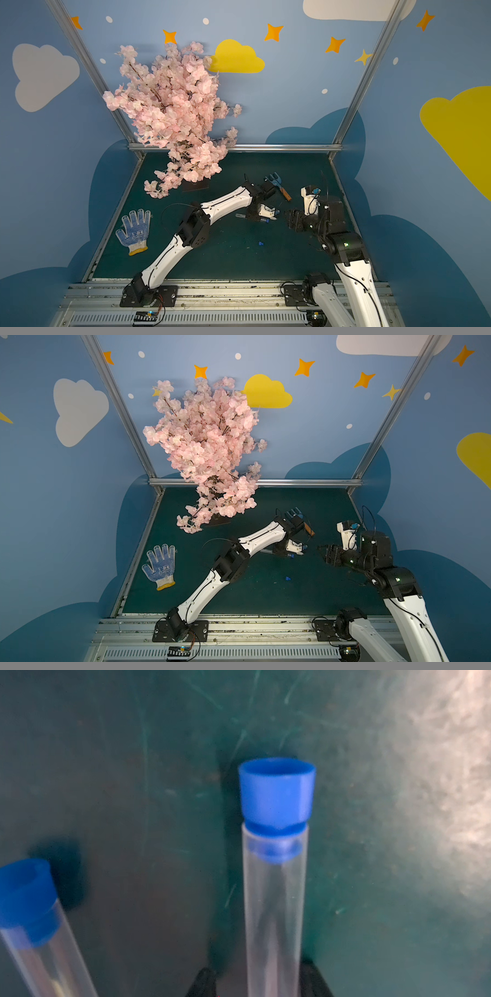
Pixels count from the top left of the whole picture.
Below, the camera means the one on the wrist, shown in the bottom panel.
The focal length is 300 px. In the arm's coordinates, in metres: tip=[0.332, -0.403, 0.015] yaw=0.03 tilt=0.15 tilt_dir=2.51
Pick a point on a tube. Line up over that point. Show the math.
Tube: at (275, 906)
Going straight down, the gripper lands at: (257, 974)
Offset right in the image ≈ 0.005 m
Offset up in the image ≈ 0.033 m
Image right, in the arm's axes = (cos(yaw), sin(yaw)) = (cos(0.03), sin(0.03)) = (1.000, 0.030)
Image up, in the arm's axes = (-sin(yaw), cos(yaw)) = (-0.030, 1.000)
Move = offset right * image right + offset up * image up = 0.005 * (1.000, 0.030) + 0.033 * (-0.030, 1.000) = (0.004, 0.033) m
Goal = tip + move = (0.332, -0.403) + (0.004, 0.033) = (0.336, -0.370) m
Length of the move = sqrt(0.004^2 + 0.033^2) = 0.033 m
Lined up before moving (within 0.02 m)? 0.033 >= 0.02, so no
